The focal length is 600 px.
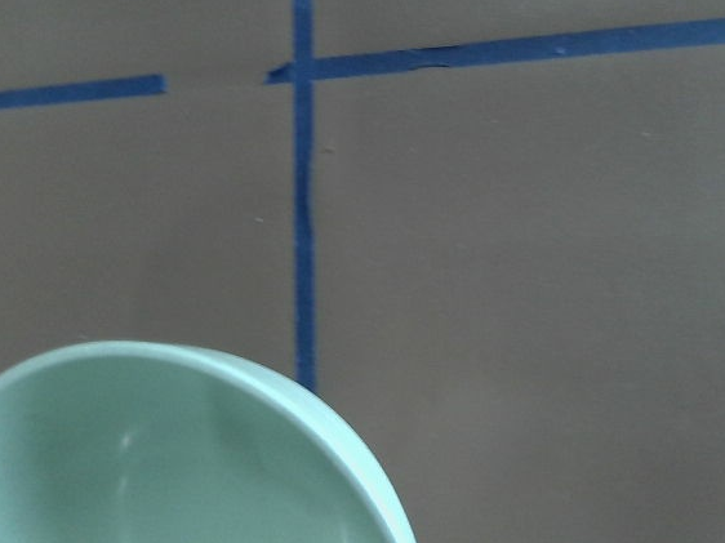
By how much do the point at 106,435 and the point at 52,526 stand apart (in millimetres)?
31

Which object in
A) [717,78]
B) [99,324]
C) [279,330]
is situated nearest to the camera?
[717,78]

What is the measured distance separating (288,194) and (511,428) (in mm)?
144

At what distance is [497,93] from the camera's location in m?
0.254

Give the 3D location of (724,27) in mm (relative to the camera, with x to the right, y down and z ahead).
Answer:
(142, -96, 232)

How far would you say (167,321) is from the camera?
29.3cm

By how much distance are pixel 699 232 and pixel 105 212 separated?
272 millimetres

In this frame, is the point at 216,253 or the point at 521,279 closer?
the point at 521,279

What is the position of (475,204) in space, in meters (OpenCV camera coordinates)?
(0.048, -0.029, 0.255)

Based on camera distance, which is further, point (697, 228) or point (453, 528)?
point (453, 528)

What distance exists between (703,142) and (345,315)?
163mm

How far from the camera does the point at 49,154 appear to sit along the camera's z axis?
1.026ft

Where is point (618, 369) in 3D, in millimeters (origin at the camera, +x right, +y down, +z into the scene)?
(103, 39, 239)

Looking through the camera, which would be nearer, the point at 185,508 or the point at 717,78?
the point at 185,508

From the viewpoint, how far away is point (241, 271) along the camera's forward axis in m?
0.284

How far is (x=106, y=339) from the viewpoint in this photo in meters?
0.303

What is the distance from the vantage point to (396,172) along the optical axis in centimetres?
26.5

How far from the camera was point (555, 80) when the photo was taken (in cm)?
24.8

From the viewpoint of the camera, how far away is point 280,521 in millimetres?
194

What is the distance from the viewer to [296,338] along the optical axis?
0.904ft

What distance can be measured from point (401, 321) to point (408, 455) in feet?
0.192

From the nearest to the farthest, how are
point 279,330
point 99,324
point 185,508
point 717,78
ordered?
point 185,508
point 717,78
point 279,330
point 99,324

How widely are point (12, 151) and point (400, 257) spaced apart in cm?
21.9
